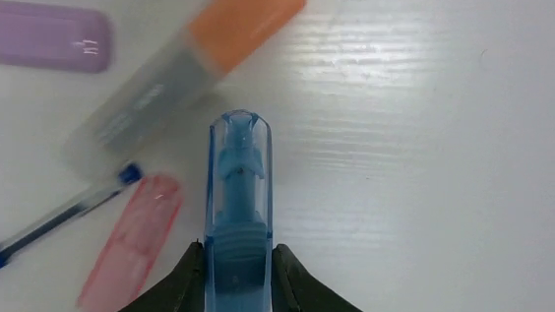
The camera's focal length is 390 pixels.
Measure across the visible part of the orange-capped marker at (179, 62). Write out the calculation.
Real size ≈ 2.5 cm
Edge pixels: (164, 46), (205, 90)
Size in pixels = √((205 - 164)² + (90 - 46)²) = 60 px
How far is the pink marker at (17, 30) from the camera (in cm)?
15.1
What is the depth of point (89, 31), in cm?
14.4
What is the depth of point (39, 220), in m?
0.188
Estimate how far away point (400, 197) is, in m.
0.181
